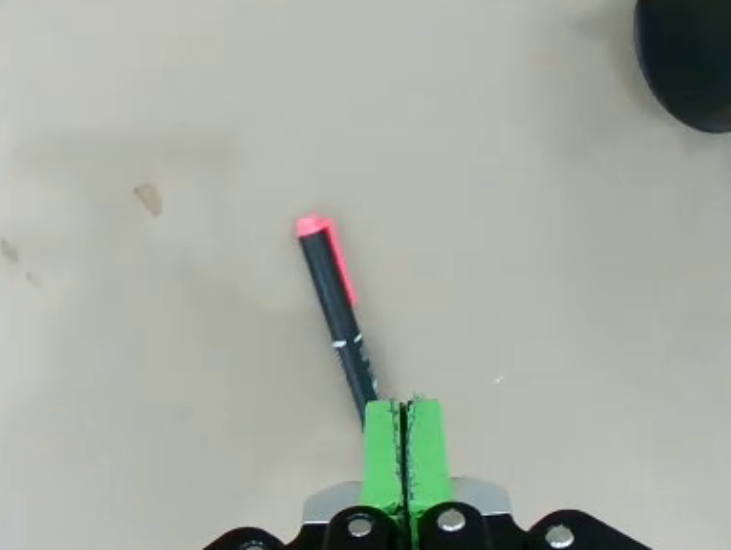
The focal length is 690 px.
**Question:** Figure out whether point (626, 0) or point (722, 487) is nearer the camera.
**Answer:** Point (626, 0)

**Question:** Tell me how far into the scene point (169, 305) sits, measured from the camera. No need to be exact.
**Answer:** 10 in

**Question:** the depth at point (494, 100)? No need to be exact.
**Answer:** 10 in

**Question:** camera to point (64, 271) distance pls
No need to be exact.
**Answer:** 10 in

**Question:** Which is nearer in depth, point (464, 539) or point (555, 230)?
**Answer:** Point (464, 539)

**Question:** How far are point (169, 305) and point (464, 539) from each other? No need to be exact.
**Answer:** 7 in

